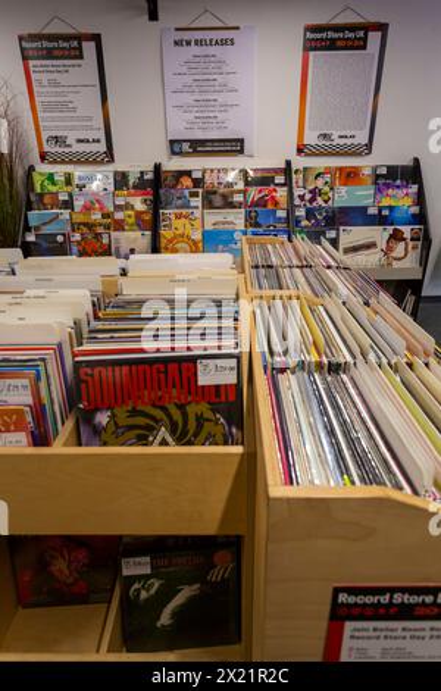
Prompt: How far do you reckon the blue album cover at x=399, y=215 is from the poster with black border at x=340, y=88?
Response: ~101 cm

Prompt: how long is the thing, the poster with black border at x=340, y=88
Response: I make the poster with black border at x=340, y=88 about 96 cm.

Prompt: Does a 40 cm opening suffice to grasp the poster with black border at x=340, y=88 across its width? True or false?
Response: False

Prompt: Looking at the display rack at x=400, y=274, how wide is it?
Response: My estimate is 107 cm.

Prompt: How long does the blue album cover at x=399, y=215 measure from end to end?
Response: Around 30 cm, longest side.

